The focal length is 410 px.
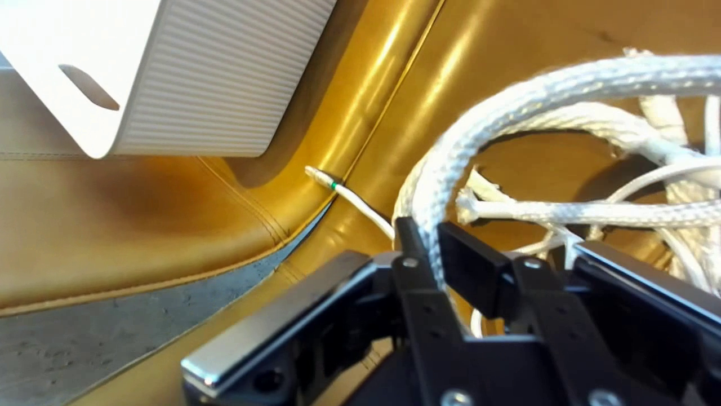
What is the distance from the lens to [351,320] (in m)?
0.117

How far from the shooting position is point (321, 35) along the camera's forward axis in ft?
1.226

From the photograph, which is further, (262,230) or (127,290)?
(262,230)

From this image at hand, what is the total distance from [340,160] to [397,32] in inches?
4.52

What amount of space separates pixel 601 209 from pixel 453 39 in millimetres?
162

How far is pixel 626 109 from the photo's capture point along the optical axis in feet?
0.835

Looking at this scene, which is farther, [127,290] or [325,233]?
[325,233]

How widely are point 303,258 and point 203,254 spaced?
84mm

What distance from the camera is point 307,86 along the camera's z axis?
38.5cm

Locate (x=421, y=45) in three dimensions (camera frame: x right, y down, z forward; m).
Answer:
(0.048, -0.124, 0.326)

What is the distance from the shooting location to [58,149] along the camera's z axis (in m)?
0.381

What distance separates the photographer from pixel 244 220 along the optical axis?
1.154 ft

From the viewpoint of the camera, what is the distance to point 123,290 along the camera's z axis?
27.5 centimetres

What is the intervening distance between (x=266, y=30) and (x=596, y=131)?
0.813 ft

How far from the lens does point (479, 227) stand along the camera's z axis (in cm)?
30.4

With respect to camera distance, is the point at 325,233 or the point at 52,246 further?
the point at 325,233

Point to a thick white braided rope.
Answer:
[507, 101]

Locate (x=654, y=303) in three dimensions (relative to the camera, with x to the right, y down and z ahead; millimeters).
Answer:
(75, 26, 106)
